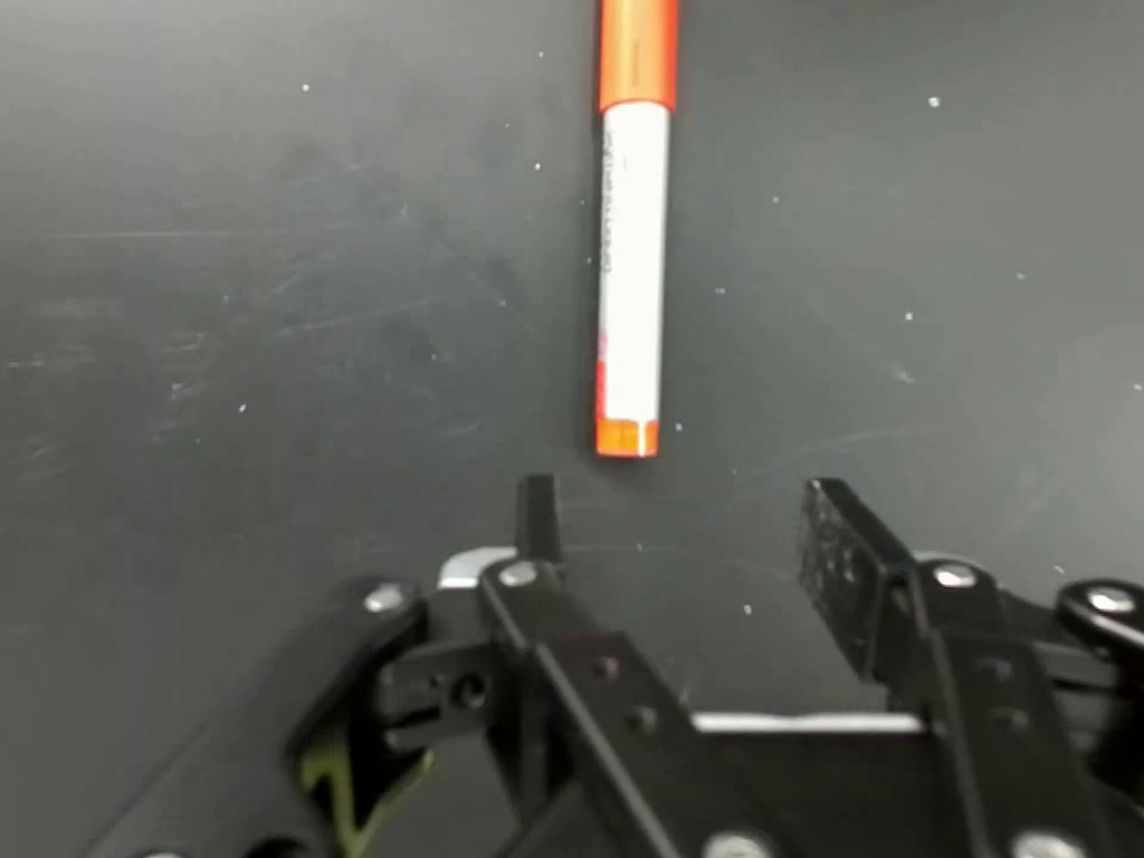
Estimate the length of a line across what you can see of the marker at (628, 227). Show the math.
True span ≈ 1.7 cm
Edges: (601, 227), (664, 229)
Span in the image = √((664 - 601)² + (229 - 227)²) = 63 px
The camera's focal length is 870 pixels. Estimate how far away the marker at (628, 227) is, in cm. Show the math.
Depth = focal length · true span / span in the image = 870 · 1.7 / 63 = 23.5 cm
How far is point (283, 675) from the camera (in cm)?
10.1
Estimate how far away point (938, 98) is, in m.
0.241
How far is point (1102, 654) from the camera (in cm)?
11.3
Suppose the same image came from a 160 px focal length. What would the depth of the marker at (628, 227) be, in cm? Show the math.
Depth = focal length · true span / span in the image = 160 · 1.7 / 63 = 4.3 cm
